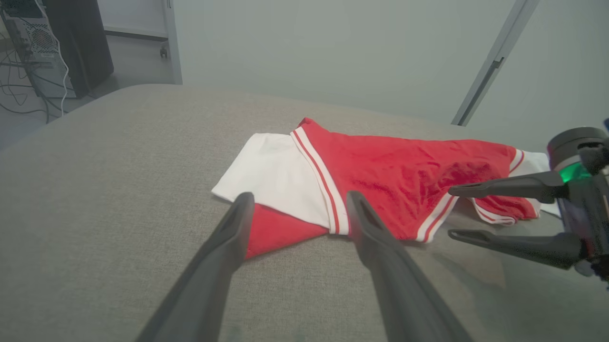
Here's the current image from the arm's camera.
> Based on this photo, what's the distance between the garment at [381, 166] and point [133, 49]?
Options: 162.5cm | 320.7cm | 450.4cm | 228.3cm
228.3cm
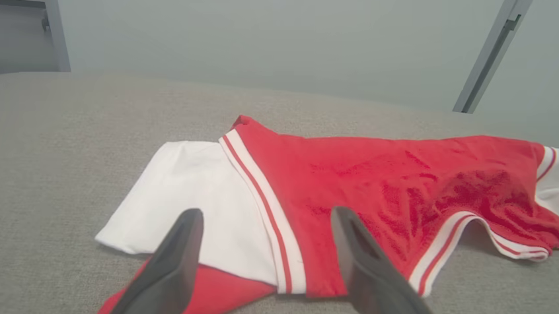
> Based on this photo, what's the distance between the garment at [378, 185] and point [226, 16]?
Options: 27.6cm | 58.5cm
58.5cm
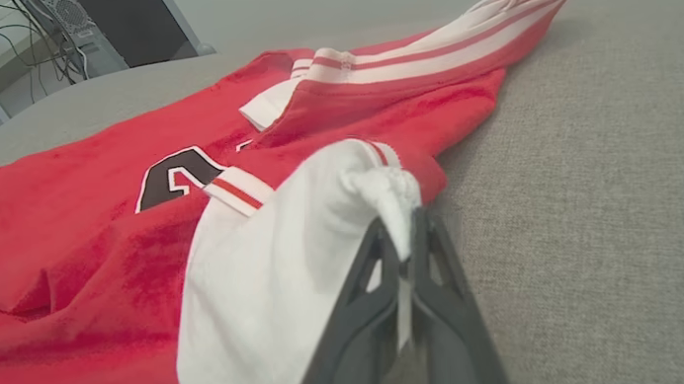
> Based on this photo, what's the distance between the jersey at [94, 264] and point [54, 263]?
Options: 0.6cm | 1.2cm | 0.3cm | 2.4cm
2.4cm
